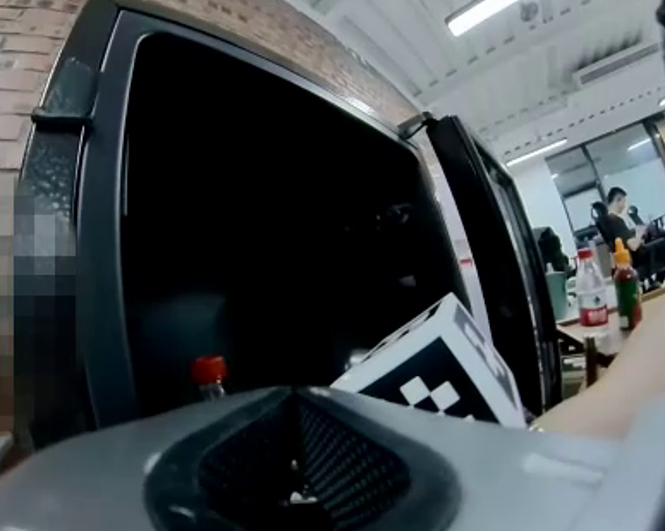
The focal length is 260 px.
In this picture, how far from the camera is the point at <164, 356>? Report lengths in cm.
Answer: 31.3 centimeters
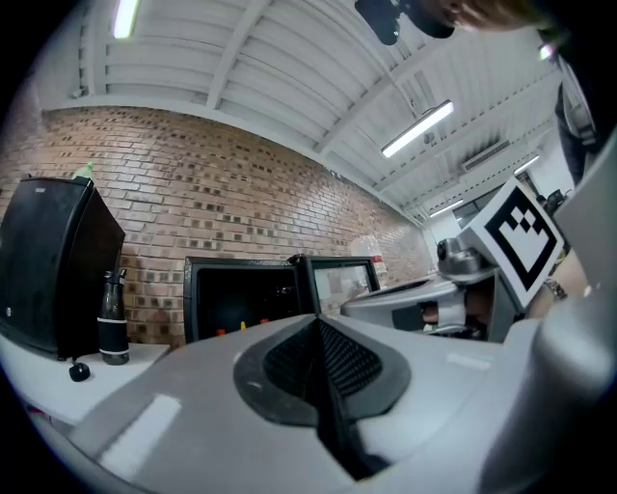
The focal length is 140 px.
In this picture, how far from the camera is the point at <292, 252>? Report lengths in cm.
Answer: 101.5 centimeters
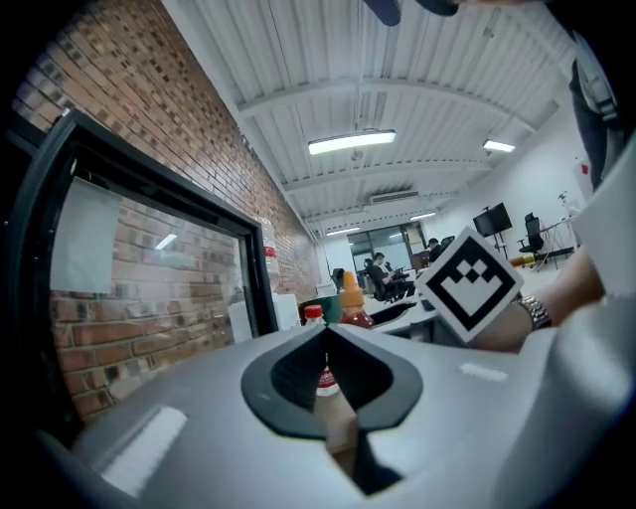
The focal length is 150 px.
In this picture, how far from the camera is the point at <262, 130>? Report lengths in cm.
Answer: 162.4 centimeters
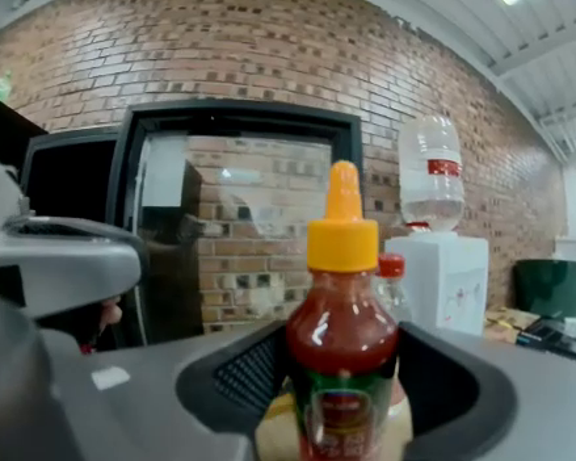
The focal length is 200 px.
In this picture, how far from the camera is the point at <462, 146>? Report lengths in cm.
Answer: 88.2 centimeters
